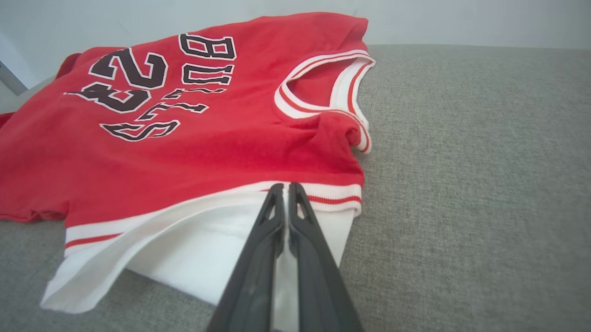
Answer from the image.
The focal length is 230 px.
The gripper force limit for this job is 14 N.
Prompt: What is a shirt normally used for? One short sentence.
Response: It is worn to cover the upper body.

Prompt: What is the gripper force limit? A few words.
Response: 14 N

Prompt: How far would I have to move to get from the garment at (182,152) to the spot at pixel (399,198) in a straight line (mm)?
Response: 143 millimeters.

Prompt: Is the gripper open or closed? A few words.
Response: Closed, or very nearly so.

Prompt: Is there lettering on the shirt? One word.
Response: Yes

